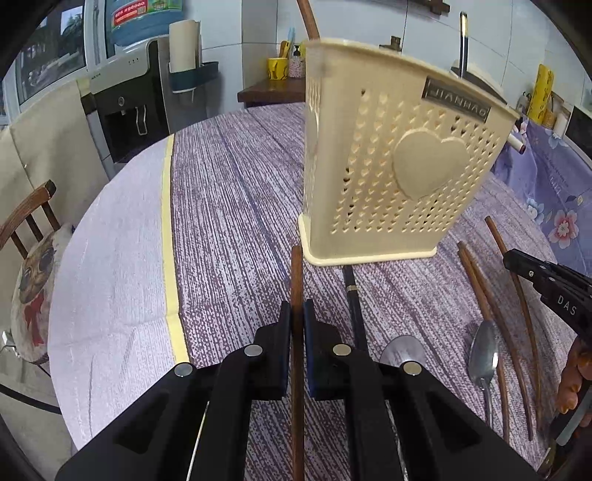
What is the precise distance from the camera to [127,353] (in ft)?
0.389

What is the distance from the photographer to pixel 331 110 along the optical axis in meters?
0.086

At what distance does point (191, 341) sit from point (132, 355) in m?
0.052

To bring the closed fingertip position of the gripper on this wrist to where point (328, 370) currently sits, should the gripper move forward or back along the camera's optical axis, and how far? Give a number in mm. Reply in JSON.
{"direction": "back", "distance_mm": 61}

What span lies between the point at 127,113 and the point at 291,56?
0.703 meters

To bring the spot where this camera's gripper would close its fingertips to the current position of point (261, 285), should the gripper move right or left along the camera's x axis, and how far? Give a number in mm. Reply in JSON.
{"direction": "left", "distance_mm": 26}

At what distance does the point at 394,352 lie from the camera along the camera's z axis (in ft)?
0.415

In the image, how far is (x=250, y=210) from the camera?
21.7 centimetres

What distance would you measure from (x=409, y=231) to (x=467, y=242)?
4.65 inches

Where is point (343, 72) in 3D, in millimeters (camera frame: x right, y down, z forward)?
(19, -71, 70)

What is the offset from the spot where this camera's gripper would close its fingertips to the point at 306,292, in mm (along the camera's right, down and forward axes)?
(7, -3, 33)

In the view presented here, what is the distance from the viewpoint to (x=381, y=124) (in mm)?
90

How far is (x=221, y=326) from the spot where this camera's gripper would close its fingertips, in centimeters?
5.6

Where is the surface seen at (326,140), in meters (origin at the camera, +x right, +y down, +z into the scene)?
(0.015, -0.052, 0.100)

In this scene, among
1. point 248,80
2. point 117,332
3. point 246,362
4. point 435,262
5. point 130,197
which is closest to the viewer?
point 246,362

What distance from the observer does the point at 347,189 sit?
0.405 feet

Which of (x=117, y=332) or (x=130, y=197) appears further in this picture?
(x=130, y=197)

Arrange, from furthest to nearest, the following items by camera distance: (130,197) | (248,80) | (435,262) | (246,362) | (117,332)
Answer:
(248,80) → (130,197) → (435,262) → (117,332) → (246,362)

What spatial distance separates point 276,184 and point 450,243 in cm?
20.3

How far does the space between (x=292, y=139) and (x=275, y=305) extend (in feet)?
0.882

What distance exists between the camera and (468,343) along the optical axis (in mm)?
135

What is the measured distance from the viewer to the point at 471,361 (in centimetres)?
11.8

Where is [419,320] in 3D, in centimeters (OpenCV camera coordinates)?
(9.4, 5.6, 15.0)

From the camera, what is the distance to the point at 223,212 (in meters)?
0.213

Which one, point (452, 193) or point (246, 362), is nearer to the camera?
point (246, 362)

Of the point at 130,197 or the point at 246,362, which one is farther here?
the point at 130,197

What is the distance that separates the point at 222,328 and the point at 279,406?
2.53 inches
